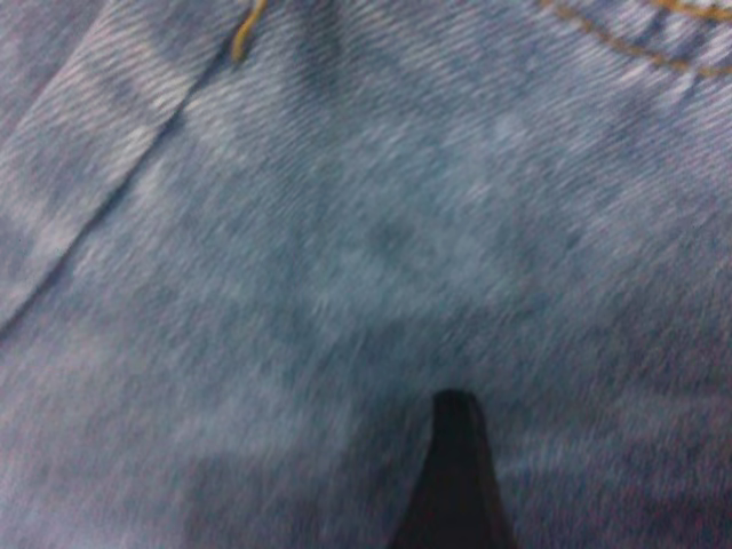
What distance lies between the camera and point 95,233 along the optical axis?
0.393ft

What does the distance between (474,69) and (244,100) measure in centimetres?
3.8

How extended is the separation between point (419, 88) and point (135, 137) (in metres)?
0.048

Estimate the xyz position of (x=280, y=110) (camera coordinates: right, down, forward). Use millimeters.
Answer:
(-16, -29, 117)

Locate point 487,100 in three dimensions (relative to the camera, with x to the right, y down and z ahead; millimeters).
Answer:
(19, -30, 117)

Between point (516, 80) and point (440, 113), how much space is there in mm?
13

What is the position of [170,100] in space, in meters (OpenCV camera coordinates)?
(-0.033, -0.030, 0.116)

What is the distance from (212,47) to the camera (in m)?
0.115

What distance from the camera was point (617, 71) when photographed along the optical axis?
11.4 centimetres

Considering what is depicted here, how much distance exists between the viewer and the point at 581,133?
0.380 ft

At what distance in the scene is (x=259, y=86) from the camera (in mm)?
117

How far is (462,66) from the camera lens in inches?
4.58

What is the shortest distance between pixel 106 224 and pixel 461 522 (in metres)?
0.076

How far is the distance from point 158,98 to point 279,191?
0.96 inches

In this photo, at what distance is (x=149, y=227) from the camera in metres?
0.119

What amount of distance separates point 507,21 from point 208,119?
5.1 centimetres

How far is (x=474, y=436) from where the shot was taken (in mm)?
107

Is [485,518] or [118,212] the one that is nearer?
[485,518]

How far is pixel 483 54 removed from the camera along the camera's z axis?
11.6cm
